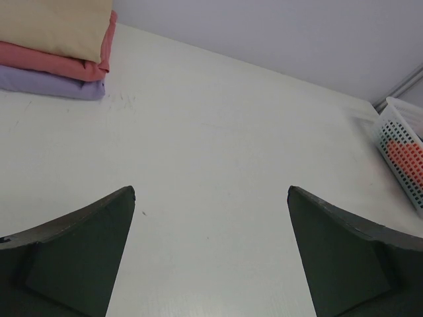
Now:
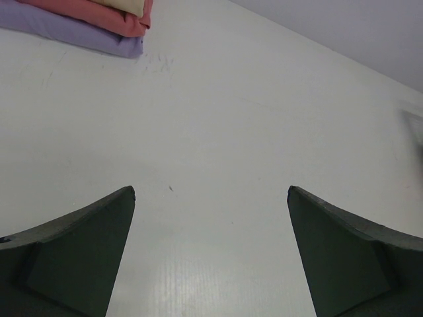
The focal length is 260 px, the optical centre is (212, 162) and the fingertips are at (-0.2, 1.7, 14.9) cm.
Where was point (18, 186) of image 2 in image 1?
out of view
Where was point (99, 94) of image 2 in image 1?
[66, 134]
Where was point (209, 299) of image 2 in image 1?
[194, 315]
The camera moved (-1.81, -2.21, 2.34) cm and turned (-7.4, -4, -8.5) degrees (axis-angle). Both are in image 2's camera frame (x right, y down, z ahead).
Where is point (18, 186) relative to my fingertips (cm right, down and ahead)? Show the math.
In image 1: out of view, so can't triangulate
Depth by eye: about 24.3 cm
Right of the camera: about -18.4 cm
Down from the camera: about 2.3 cm
From the fingertips = (right, down, depth) - fingertips = (-18.4, 2.3, 24.3) - (-0.2, 1.7, 14.9) = (-18.2, 0.6, 9.4) cm
If I closed now, would that point be between the fingertips? no
